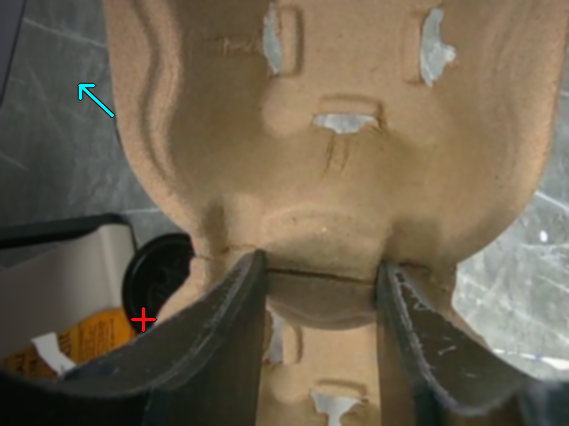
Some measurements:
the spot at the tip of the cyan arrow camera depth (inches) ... 24
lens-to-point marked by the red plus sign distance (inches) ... 19
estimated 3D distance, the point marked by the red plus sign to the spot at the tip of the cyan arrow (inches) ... 11
